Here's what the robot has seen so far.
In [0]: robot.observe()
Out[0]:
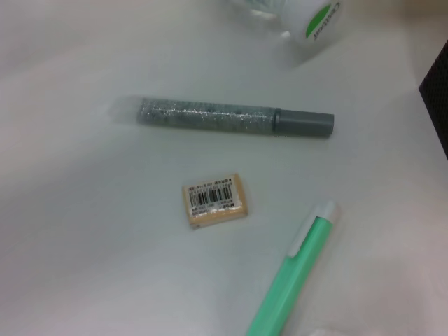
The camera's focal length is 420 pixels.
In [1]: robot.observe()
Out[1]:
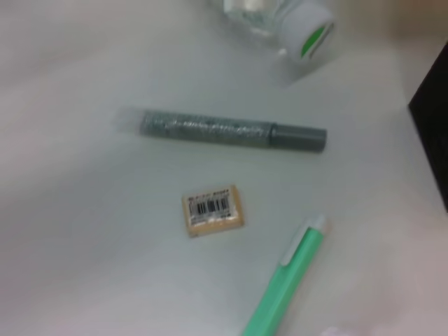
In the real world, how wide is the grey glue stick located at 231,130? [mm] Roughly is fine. 16 mm
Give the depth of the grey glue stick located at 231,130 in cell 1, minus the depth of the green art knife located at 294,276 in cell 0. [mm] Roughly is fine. 48 mm
